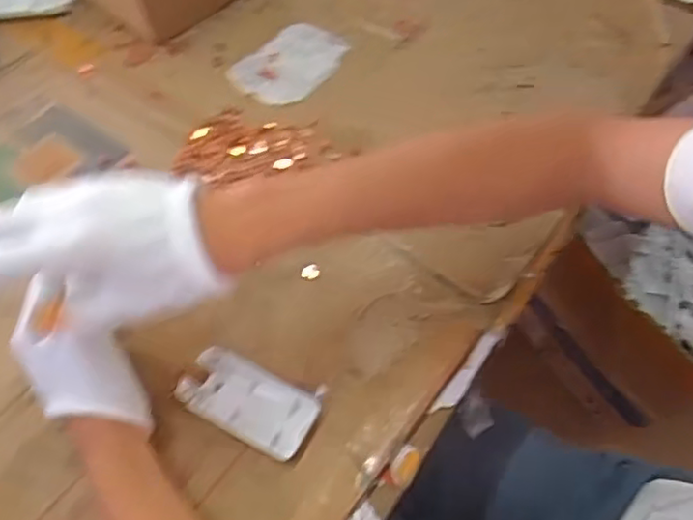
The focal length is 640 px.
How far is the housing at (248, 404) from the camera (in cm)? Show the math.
Edge pixels: (180, 378), (307, 437)
Actual span ≈ 9.9 cm
Apparent span = sqrt((307 - 180)^2 + (437 - 378)^2) = 140 px
Depth = focal length * actual span / apparent span = 640 * 9.9 / 140 = 45.3 cm
